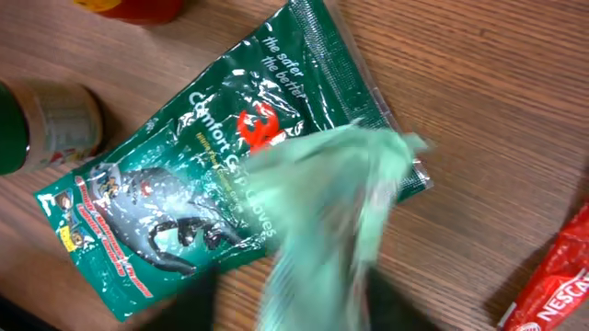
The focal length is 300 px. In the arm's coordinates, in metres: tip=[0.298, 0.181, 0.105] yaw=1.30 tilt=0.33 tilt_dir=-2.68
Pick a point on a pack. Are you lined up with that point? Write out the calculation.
Pack: at (166, 184)
Spot straight below the gripper: (321, 205)
Error right in the picture ≈ -0.116 m
Error up in the picture ≈ -0.003 m
Picture right, in the arm's axes = (cos(yaw), sin(yaw)) = (cos(1.30), sin(1.30)) = (0.267, 0.964)
Picture up, in the arm's axes = (-sin(yaw), cos(yaw)) = (-0.964, 0.267)
Move = error right × picture right + error up × picture up = -0.116 × (0.267, 0.964) + (-0.003) × (-0.964, 0.267) = (-0.028, -0.113) m
Goal = tip + move = (0.298, 0.181) + (-0.028, -0.113) = (0.270, 0.068) m
Distance to move = √((-0.028)² + (-0.113)²) = 0.116 m
Lined up (within 0.02 m)? 0.116 ≥ 0.02, so no
